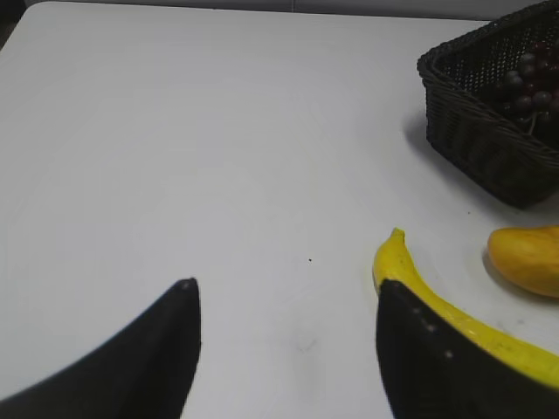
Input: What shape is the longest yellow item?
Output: Long and slightly curved
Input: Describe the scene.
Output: A mostly empty white table has a few items along its right side. A dark woven basket holding dark round fruit sits at the upper right, with a yellow banana and another rounded yellow item below it. Two dark, blurry gripper fingers reach in from the bottom edge.
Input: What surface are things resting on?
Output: A plain white tabletop
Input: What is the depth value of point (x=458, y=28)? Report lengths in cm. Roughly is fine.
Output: 67 cm
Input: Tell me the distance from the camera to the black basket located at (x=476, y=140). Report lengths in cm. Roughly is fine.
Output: 42 cm
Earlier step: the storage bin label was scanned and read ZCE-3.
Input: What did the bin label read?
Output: The bin label read ZCE-3.
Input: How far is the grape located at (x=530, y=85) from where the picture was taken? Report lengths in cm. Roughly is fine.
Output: 52 cm
